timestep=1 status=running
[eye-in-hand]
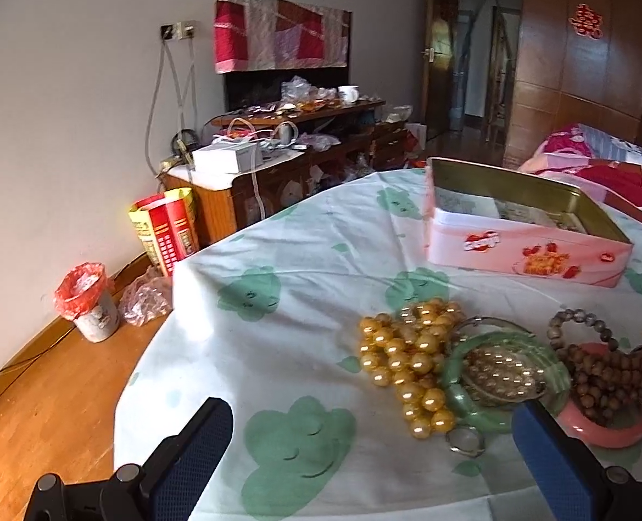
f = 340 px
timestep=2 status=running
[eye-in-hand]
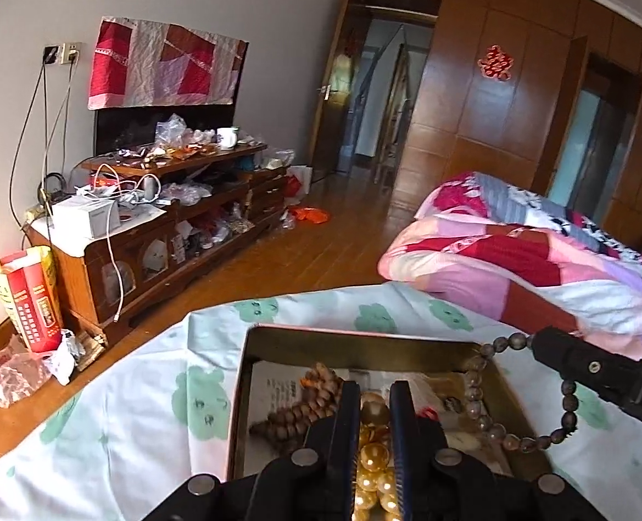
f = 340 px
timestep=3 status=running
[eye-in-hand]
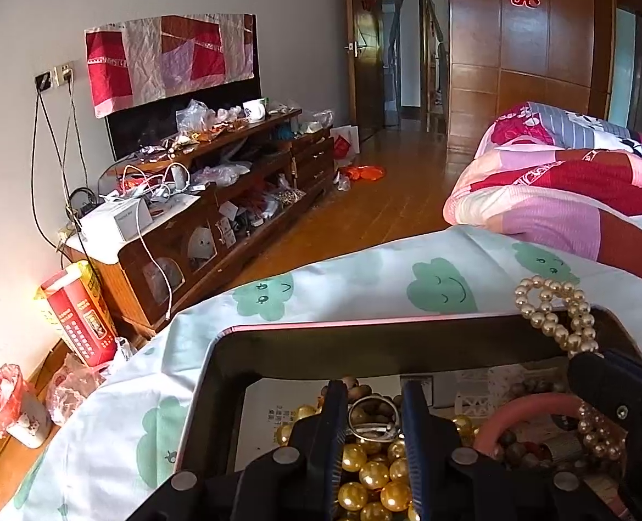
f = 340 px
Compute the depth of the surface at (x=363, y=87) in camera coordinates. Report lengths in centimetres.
The distance between the lens and the surface at (x=363, y=87) is 292 cm.
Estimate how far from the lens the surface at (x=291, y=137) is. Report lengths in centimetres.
Judging by eye, the surface at (x=291, y=137) is 160 cm from the camera.
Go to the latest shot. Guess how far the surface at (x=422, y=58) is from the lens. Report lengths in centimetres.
From the lens, the surface at (x=422, y=58) is about 329 cm away.
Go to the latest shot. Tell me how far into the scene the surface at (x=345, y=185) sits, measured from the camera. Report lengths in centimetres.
The depth of the surface at (x=345, y=185) is 204 cm.
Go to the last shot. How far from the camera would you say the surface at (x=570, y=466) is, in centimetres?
The surface at (x=570, y=466) is at a depth of 9 cm.
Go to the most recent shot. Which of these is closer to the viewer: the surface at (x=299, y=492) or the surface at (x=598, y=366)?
The surface at (x=299, y=492) and the surface at (x=598, y=366) differ in depth, and the closer of them is the surface at (x=299, y=492).
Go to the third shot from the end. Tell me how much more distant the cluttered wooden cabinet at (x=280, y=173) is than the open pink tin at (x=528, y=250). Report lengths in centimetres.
Relative to the camera, the cluttered wooden cabinet at (x=280, y=173) is deeper than the open pink tin at (x=528, y=250) by 105 cm.
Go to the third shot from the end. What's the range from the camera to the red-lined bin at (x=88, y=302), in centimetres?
Looking through the camera, the red-lined bin at (x=88, y=302) is about 96 cm away.
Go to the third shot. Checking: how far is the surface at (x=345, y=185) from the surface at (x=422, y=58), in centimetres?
Straight-line distance, the surface at (x=345, y=185) to the surface at (x=422, y=58): 246 cm.
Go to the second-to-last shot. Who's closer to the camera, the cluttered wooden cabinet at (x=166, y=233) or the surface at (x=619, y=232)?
From the camera's viewpoint, the closer of the cluttered wooden cabinet at (x=166, y=233) and the surface at (x=619, y=232) is the cluttered wooden cabinet at (x=166, y=233).
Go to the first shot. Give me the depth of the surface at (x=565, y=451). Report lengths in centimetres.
The image puts the surface at (x=565, y=451) at a depth of 6 cm.
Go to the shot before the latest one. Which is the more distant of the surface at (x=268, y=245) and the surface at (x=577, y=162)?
Between the surface at (x=268, y=245) and the surface at (x=577, y=162), the greater distance from the camera belongs to the surface at (x=577, y=162).
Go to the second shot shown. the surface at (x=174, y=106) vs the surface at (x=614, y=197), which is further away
Of the surface at (x=174, y=106) and the surface at (x=614, y=197), the more remote from the camera is the surface at (x=614, y=197).
